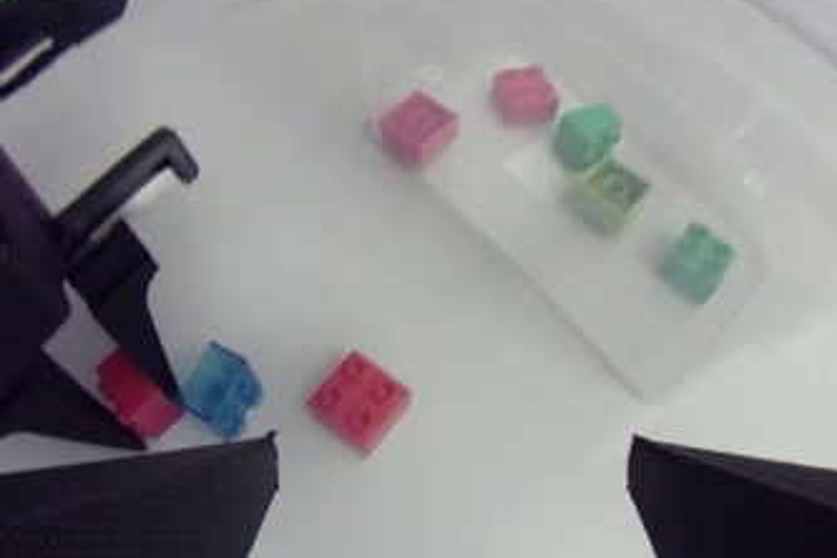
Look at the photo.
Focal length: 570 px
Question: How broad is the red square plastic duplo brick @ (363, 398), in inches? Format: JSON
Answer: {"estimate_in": 1.3}

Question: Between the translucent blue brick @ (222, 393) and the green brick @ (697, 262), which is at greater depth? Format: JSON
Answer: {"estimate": "translucent blue brick"}

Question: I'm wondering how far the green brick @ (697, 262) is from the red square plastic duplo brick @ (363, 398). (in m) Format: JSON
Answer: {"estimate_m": 0.141}

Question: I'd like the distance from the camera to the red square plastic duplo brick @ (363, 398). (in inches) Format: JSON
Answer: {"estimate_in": 9.2}

